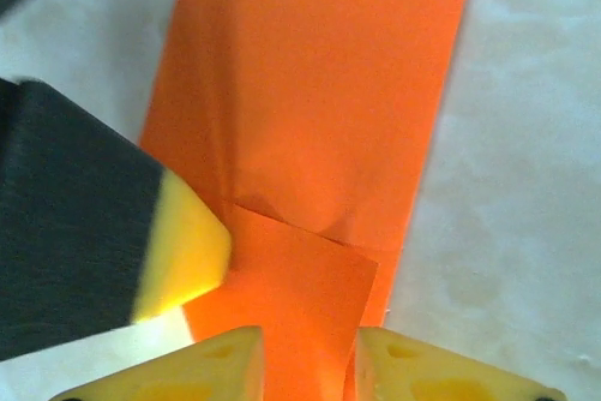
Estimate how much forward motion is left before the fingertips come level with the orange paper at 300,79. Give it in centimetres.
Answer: Around 6.9 centimetres.
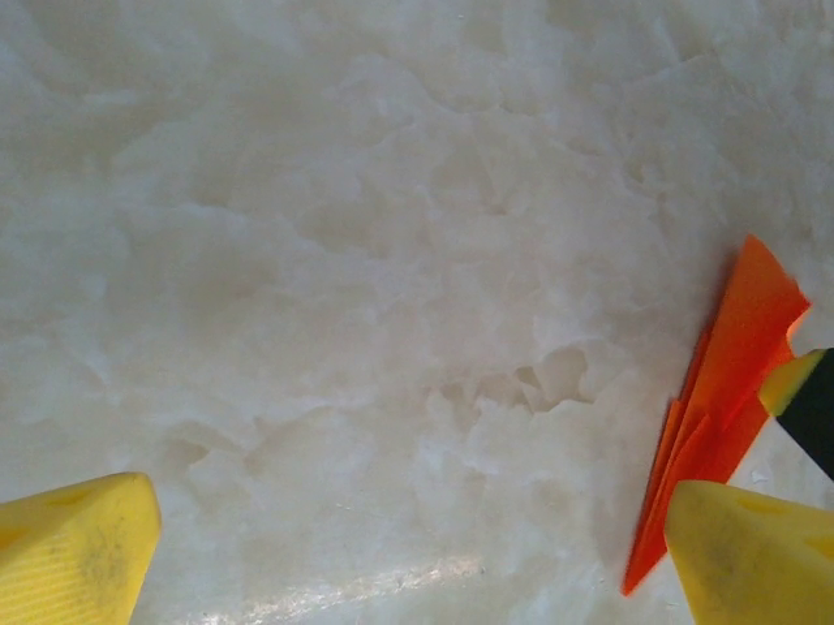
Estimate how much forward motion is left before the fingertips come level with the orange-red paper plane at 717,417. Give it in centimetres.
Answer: Around 14.9 centimetres.
